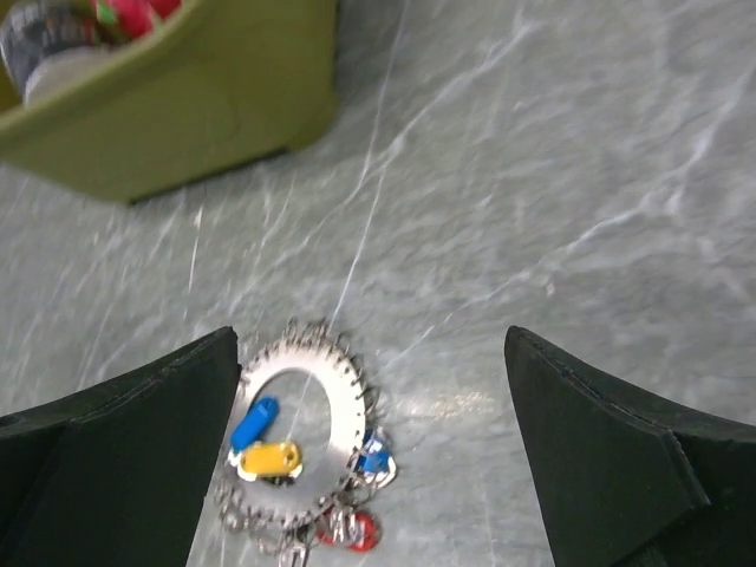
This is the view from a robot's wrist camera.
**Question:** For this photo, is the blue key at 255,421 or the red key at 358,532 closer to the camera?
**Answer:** Should be the red key.

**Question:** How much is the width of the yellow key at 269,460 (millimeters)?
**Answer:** About 27 mm.

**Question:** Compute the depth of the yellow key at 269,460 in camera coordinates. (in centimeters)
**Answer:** I'd estimate 34.3 cm.

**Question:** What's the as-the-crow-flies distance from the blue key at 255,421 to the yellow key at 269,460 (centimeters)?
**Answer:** 3.3 cm or so.

